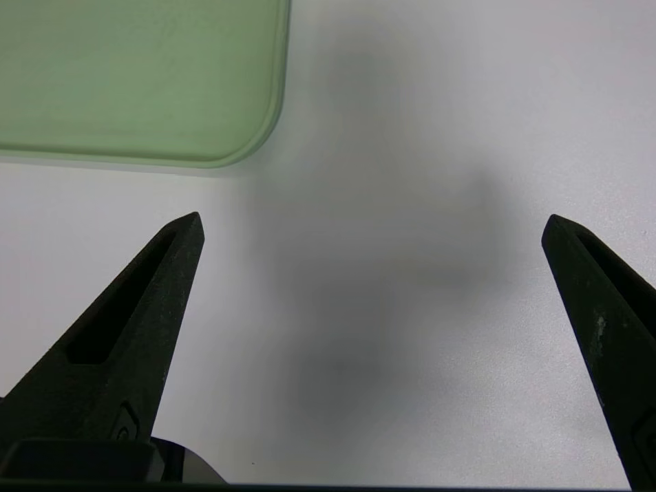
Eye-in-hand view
<question>Please estimate how far the spot at pixel <221, 150> lies from the spot at pixel <414, 153>. I need it in cm.</question>
<answer>approximately 9.2 centimetres</answer>
<question>Please estimate how far the spot at pixel <402, 421> lies from the spot at pixel <418, 151>. I need it in cm.</question>
<answer>approximately 12.0 centimetres</answer>
<question>Please estimate how far the spot at pixel <133, 119> lies from the spot at pixel <146, 216>. I need it in cm.</question>
<answer>approximately 5.0 centimetres</answer>
<question>Which is further off, the spot at pixel <146, 216> or the spot at pixel <418, 151>?</question>
<answer>the spot at pixel <146, 216></answer>
<question>Okay, the spot at pixel <133, 119> versus the spot at pixel <414, 153>: which one's closer to the camera?</question>
<answer>the spot at pixel <414, 153></answer>
<question>If I'm looking through this camera, how far away is the spot at pixel <246, 46>? I need it in cm.</question>
<answer>approximately 21.0 centimetres</answer>
